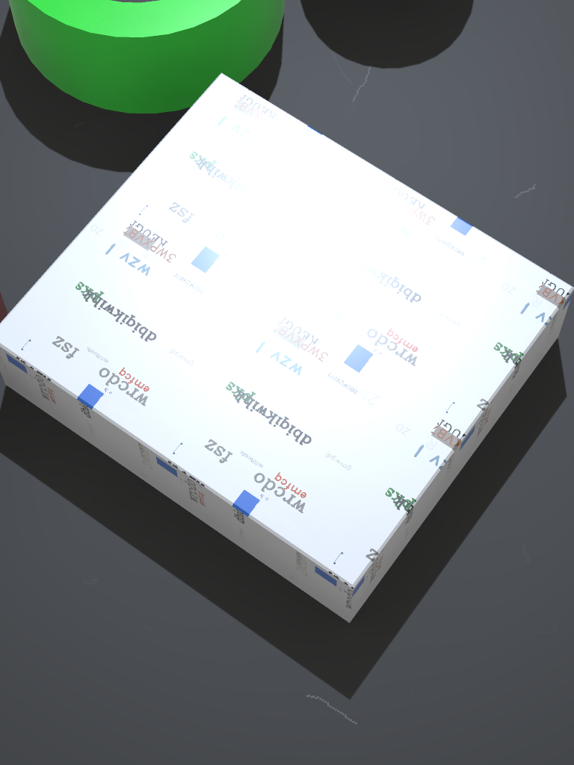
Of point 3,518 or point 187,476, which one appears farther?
point 3,518

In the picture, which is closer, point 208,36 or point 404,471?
point 404,471

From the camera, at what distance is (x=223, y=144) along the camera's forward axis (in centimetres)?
57.7

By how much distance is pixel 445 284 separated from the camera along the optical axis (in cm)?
55.5

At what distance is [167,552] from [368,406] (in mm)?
85

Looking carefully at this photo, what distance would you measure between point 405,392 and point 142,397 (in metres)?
0.085

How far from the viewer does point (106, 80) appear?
0.612m

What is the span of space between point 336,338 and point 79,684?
0.458ft

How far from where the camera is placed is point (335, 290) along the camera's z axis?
554 mm

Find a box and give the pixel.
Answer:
(282, 341)

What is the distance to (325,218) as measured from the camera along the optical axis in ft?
1.854

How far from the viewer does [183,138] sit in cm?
57.9

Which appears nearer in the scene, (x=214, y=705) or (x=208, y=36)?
(x=214, y=705)

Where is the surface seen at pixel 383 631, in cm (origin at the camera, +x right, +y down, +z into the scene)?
(3.2, 8.2, 54.6)

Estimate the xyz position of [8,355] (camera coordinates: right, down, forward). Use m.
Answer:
(-0.092, -0.009, 0.550)

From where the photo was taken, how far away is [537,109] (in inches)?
24.76

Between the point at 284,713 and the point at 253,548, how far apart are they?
0.178 ft

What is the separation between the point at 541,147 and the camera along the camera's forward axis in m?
0.622
